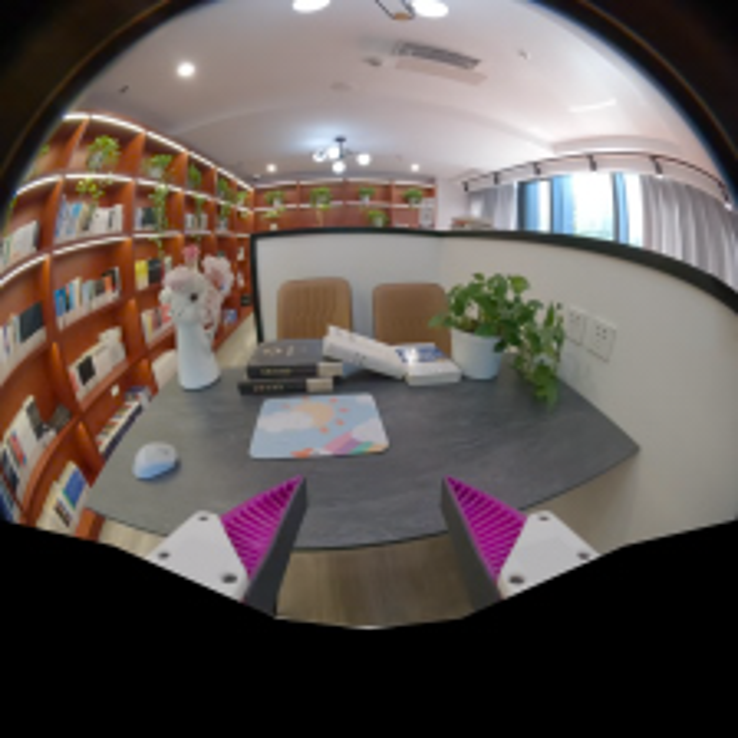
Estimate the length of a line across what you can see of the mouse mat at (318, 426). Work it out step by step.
Physical size ~ 25.3 cm
Edge pixels: (253, 430), (378, 423)
Apparent size = sqrt((378 - 253)**2 + (430 - 423)**2) = 125 px
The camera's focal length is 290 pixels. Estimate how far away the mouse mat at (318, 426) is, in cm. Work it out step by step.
Distance from the camera = focal length * physical size / apparent size = 290 * 25.3 / 125 = 58.7 cm
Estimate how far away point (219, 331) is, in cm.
313.3
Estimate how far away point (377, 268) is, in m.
1.644
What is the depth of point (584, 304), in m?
0.620
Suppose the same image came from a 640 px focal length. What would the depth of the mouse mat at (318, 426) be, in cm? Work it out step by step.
Distance from the camera = focal length * physical size / apparent size = 640 * 25.3 / 125 = 129.5 cm
